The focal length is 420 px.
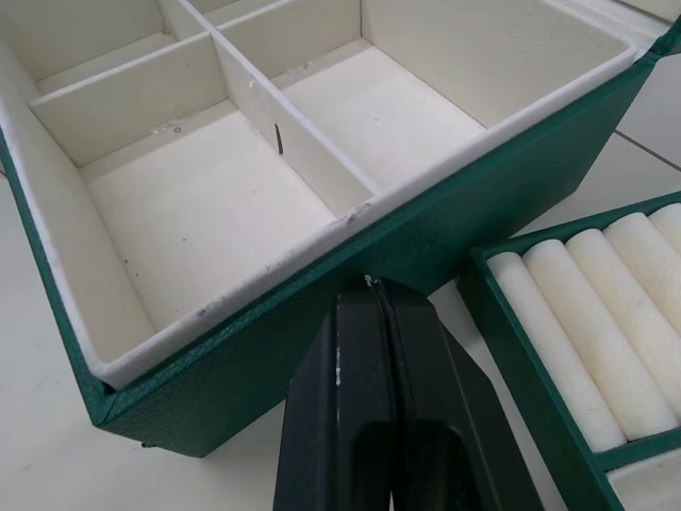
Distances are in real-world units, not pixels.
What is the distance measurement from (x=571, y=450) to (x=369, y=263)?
0.241 feet

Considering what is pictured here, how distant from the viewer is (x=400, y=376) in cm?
6.2

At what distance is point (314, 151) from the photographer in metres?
0.145

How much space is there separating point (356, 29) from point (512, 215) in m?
0.136

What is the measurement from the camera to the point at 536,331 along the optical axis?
120 mm

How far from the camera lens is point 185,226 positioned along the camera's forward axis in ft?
0.554

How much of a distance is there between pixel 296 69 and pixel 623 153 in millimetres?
158

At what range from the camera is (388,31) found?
20.5 centimetres

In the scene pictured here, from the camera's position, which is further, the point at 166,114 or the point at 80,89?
the point at 166,114

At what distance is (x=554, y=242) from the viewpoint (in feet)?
0.448

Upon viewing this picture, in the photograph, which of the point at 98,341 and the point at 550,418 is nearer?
the point at 98,341

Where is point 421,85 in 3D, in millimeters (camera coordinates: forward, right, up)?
(202, 40, 82)

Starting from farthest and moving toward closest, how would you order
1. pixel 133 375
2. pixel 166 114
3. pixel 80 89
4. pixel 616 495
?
pixel 166 114 → pixel 80 89 → pixel 616 495 → pixel 133 375

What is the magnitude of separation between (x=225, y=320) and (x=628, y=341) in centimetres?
11.6

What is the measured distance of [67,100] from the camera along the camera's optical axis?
167 mm

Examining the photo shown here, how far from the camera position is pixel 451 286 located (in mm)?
154

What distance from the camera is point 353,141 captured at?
7.29 inches

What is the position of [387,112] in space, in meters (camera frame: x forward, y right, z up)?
(0.193, 0.022, 0.066)

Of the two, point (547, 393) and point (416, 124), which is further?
point (416, 124)

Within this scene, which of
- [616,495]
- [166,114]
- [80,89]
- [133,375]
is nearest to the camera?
[133,375]

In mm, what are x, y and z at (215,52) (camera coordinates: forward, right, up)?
(184, -56, 90)

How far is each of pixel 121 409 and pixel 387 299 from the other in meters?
0.054
